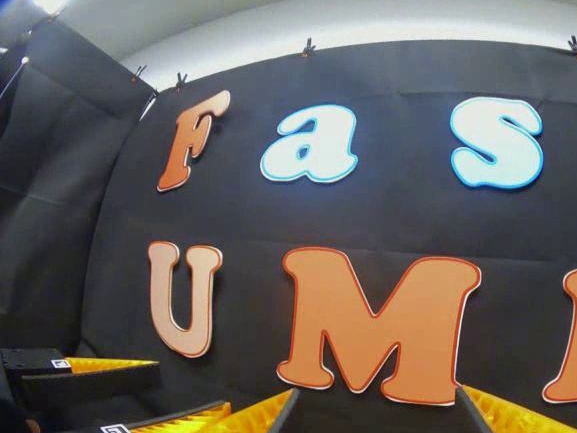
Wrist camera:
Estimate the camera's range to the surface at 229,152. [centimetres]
79.2 cm.
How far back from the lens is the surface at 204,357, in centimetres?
It's roughly 62.7 cm from the lens.
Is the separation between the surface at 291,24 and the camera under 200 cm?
yes
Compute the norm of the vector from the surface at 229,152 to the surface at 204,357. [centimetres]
Approximately 54.8 cm.
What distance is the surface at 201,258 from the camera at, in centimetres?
Close to 69.5 cm.
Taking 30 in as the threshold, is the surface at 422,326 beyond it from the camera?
no
